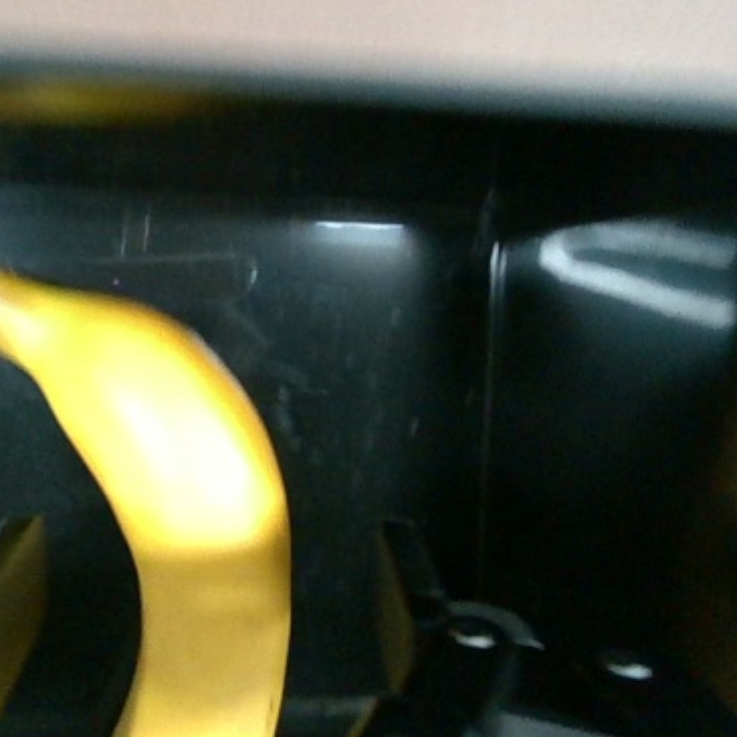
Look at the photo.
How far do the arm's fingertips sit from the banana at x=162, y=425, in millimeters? 40 millimeters.
